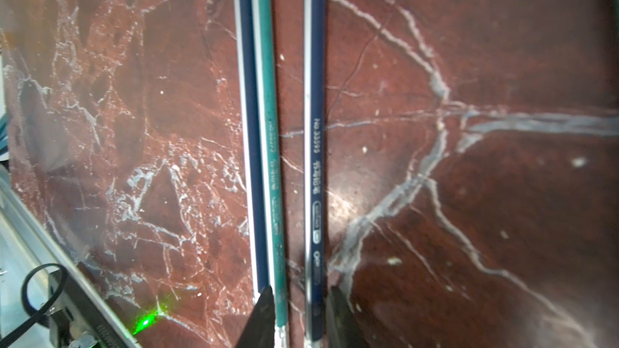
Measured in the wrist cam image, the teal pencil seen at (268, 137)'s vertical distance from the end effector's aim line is 50 mm up.
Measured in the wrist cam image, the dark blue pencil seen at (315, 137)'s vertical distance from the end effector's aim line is 53 mm up.
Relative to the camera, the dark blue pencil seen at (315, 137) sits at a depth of 91 mm.
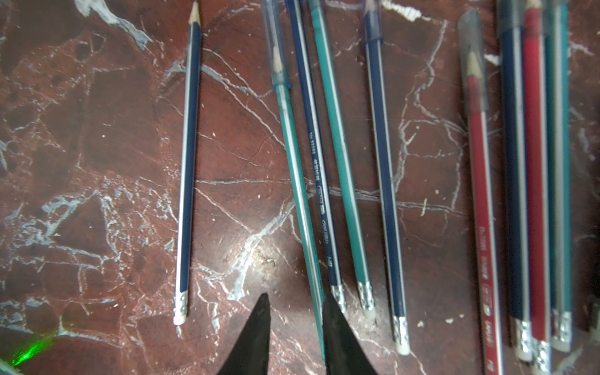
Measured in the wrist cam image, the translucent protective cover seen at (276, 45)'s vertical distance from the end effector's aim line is 100 mm up.
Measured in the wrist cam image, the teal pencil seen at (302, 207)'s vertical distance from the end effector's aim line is 24 mm up.
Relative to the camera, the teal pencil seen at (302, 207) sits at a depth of 119 mm.
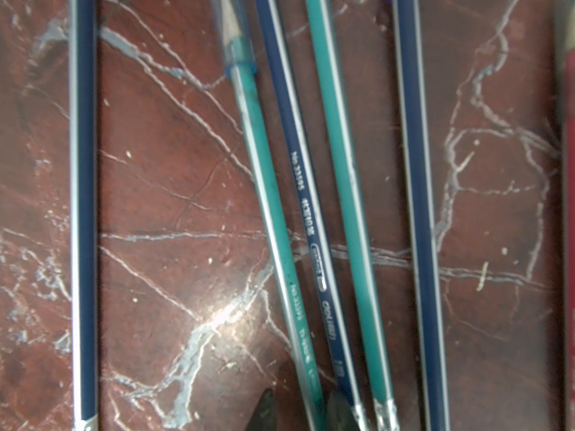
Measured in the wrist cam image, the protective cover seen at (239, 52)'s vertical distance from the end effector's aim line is 99 mm up.
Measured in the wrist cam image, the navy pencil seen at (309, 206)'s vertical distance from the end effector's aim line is 58 mm up.
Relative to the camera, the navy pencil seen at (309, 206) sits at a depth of 90 mm.
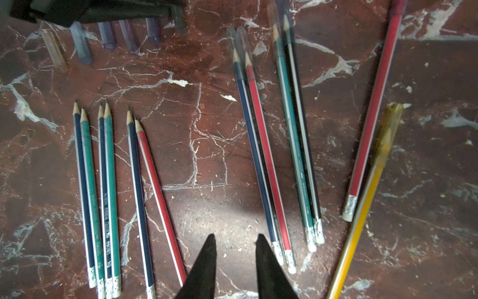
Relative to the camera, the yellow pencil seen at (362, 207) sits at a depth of 132 mm.
